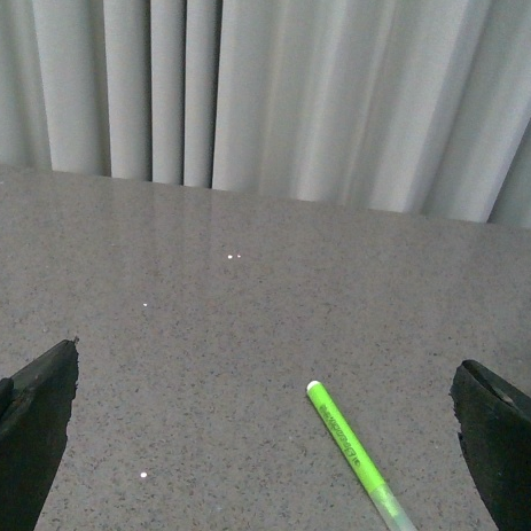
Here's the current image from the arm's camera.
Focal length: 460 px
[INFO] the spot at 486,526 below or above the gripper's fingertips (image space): Below
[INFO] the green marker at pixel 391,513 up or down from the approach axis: Down
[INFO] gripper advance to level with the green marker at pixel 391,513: 9.9 centimetres
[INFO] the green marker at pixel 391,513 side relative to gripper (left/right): Right
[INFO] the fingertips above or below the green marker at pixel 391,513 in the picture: Above
